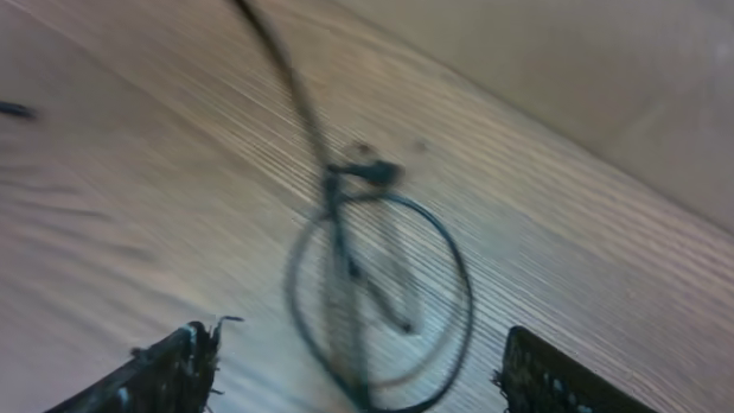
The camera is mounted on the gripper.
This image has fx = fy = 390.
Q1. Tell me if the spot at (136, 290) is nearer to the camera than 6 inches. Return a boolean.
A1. False

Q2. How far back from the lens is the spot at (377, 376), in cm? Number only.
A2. 24.1

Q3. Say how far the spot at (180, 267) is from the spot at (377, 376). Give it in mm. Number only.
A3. 149

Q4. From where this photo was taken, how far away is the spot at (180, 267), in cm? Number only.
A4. 26.0

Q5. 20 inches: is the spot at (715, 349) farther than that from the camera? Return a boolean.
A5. False

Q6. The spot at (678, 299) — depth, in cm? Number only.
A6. 26.3

